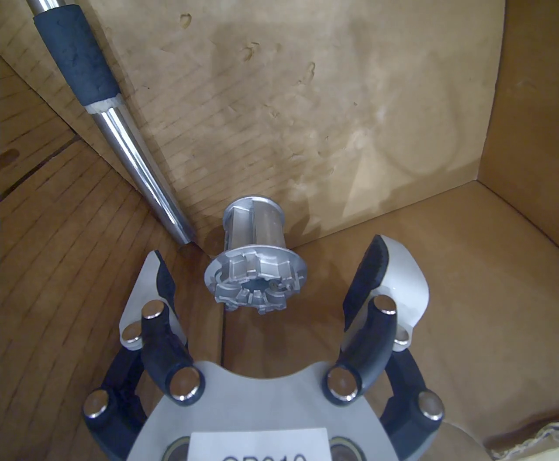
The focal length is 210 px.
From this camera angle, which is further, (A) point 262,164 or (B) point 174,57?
(A) point 262,164

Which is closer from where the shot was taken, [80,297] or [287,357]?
[80,297]

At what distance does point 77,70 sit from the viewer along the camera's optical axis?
0.080m

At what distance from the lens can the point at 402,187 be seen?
162mm

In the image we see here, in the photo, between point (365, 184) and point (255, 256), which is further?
point (365, 184)

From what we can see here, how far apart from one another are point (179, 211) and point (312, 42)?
12.2 cm

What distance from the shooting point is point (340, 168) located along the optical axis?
0.476ft

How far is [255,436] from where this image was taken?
0.052 meters

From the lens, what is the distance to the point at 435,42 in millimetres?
100

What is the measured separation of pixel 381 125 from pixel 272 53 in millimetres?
76

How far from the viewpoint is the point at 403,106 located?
12.1 centimetres

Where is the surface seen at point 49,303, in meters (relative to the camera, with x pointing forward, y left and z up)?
(0.077, 0.088, -0.029)

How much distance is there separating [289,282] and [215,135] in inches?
3.69

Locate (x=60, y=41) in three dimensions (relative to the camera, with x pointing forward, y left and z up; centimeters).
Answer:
(7.2, 8.4, 7.3)

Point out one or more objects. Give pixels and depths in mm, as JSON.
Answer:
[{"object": "dark grip", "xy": [78, 57], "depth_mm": 78}]

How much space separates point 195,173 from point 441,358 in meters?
0.174

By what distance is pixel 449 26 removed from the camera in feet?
0.311

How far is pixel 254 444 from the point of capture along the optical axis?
51 mm
